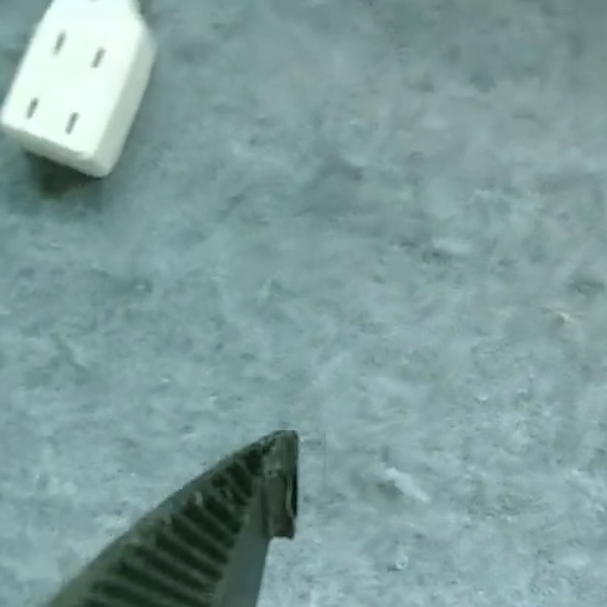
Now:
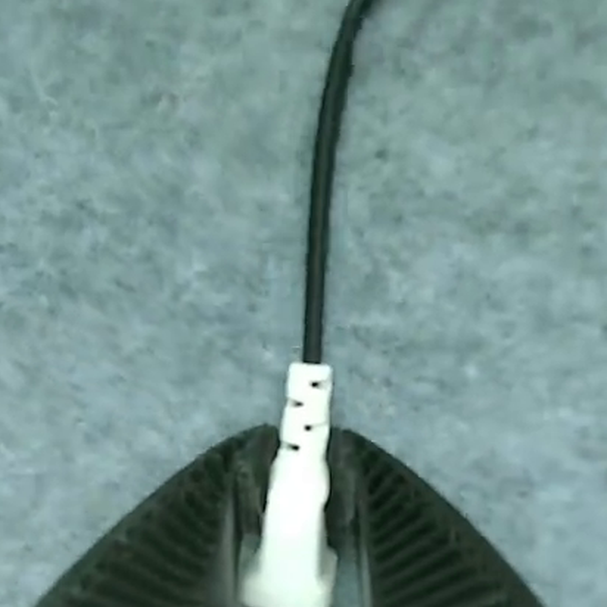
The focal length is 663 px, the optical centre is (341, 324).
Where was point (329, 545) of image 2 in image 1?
out of view
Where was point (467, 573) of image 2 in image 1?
on the gripper
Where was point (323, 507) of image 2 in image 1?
out of view
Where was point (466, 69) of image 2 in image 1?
out of view
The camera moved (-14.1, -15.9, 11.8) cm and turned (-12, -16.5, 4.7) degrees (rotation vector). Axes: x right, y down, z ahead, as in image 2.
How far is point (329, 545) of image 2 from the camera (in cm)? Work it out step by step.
Match in image 1: out of view, so can't triangulate
Depth by eye ≈ 11.4 cm
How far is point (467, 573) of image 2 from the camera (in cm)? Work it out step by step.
Match in image 1: it moves with the camera, so can't triangulate
Depth by eye ≈ 9.0 cm
